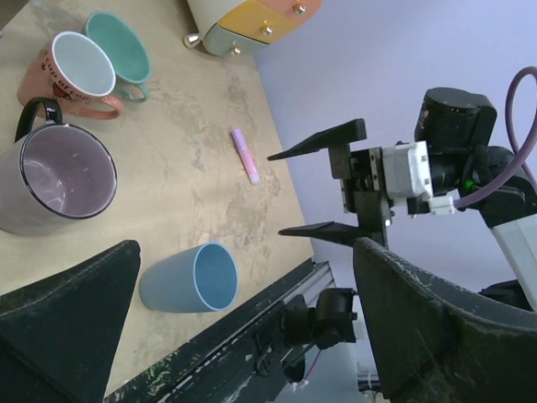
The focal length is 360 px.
Prompt: Reading the image from left to right, which do you come to first, the black handle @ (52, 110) or the blue cup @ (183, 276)?
Response: The black handle

Prompt: If the photo is trimmed a little at a time from the bottom, which of the black handle or the blue cup gets cut off first?
Response: The blue cup

Prompt: If this photo were printed on thin paper, held up to a light and viewed from the back, on which side would the blue cup be: right or left?
Response: Right

Prompt: To keep the black handle in view, which half of the photo should you cover, the left or right?
Response: Right

